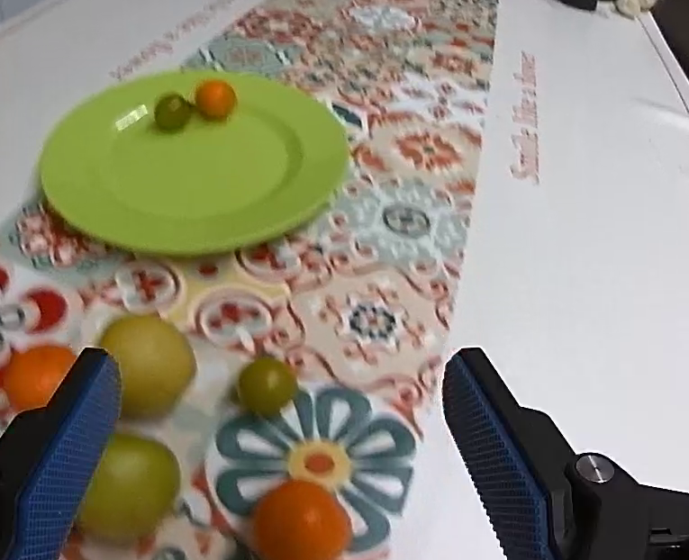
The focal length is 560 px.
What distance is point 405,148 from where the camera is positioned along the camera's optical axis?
1.414 ft

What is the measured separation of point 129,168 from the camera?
0.37m

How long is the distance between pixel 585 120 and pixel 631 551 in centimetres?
52.6

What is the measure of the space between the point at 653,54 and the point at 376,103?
1.702 feet

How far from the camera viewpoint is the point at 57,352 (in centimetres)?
23.0

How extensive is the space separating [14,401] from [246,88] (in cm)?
31.5

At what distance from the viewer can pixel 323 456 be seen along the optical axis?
25.2 centimetres

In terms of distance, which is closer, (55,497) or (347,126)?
(55,497)

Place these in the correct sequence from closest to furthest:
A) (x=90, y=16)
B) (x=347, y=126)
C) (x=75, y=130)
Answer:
1. (x=75, y=130)
2. (x=347, y=126)
3. (x=90, y=16)

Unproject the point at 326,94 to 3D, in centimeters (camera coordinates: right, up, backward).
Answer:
(-1.4, 16.5, -47.7)

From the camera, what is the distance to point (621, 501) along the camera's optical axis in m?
0.07

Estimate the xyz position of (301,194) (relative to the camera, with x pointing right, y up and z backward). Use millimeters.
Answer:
(-27, 54, -348)

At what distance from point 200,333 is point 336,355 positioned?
7.3 centimetres

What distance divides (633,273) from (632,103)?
0.30 m

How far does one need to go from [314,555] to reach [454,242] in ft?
0.75

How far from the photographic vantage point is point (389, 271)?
33.8cm

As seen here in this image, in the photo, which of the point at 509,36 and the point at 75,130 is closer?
the point at 75,130

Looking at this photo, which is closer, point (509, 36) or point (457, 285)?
point (457, 285)

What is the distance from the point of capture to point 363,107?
0.47 m

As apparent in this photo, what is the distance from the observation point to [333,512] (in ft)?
0.66

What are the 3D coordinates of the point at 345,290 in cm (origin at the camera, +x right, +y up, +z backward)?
(0.1, -0.6, -32.3)

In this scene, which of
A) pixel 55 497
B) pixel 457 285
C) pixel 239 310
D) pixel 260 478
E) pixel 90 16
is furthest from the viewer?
pixel 90 16

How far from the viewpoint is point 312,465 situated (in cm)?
24.8
